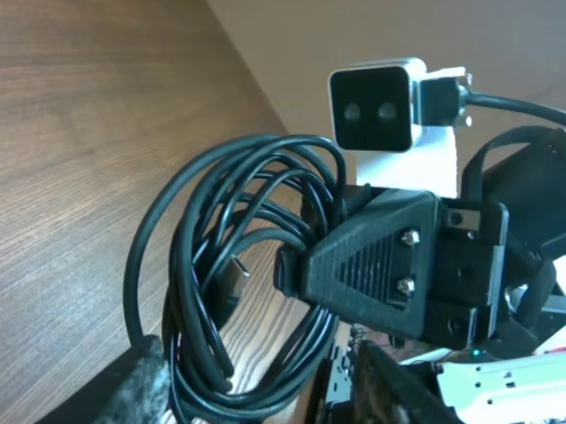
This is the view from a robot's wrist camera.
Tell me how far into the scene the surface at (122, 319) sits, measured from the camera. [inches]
About 14.5 in.
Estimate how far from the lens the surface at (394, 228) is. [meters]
0.178 m.
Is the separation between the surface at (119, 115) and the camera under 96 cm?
yep
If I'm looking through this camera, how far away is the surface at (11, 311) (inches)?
It's 11.5 in away.
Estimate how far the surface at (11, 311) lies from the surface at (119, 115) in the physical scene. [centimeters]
Around 26.3 cm, point to point.
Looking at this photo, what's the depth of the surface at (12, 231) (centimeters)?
Approximately 31.7 cm.
